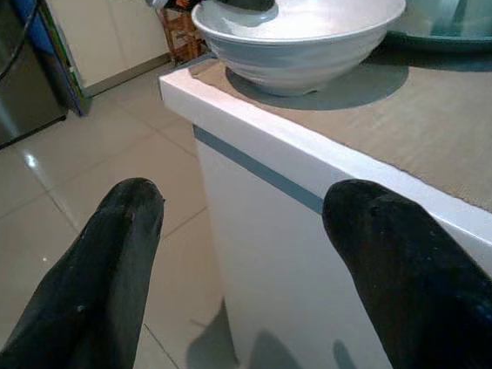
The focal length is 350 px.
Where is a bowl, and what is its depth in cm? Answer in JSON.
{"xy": [306, 17], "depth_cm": 33.4}
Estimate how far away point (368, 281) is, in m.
0.081
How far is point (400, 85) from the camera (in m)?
0.288
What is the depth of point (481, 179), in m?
0.201
